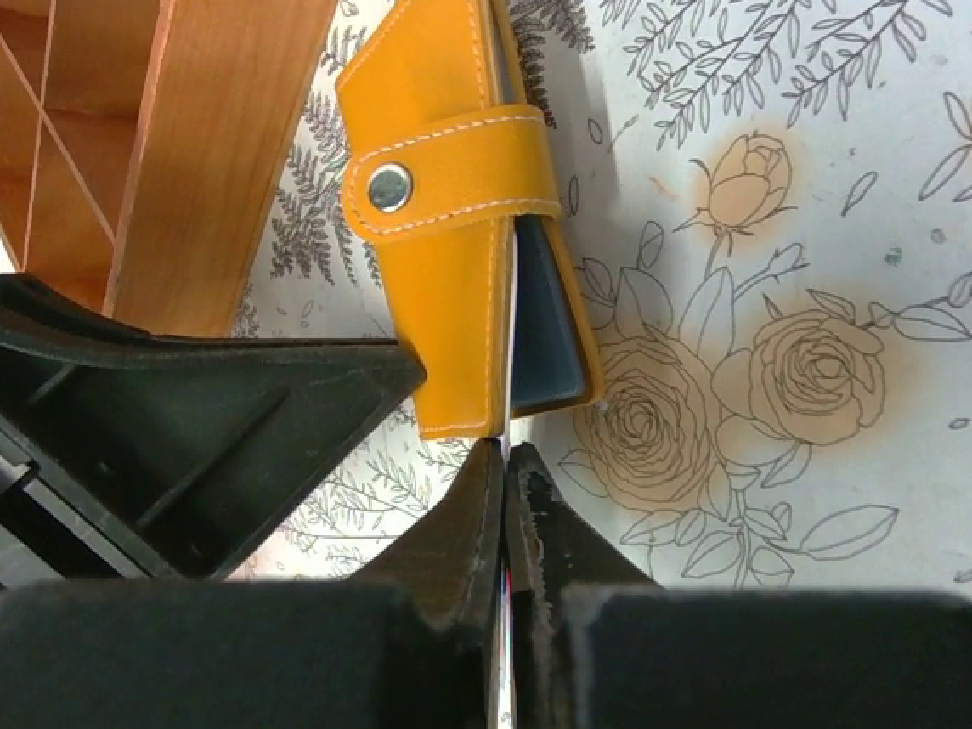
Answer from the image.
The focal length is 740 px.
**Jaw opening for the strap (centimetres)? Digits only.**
2.2

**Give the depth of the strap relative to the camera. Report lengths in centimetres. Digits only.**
15.2

